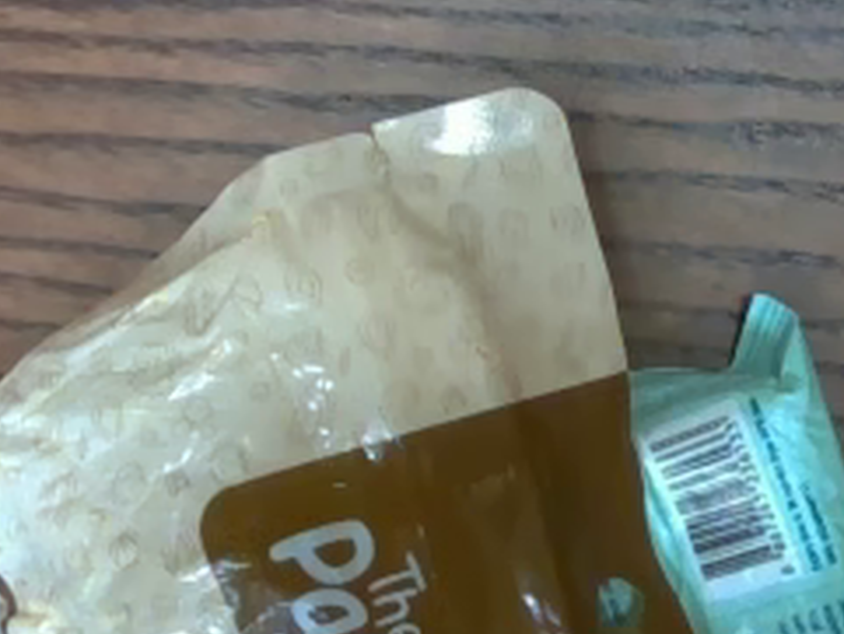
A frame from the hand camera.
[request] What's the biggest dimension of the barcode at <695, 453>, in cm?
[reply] 2.7
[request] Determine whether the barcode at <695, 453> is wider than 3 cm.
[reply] no
